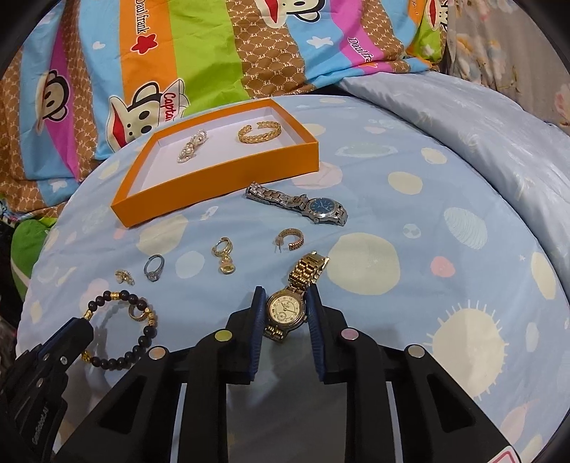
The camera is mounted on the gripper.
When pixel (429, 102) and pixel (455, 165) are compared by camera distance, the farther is pixel (429, 102).
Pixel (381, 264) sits 5.2 inches from the camera.
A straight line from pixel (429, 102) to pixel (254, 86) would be 14.0 inches long.
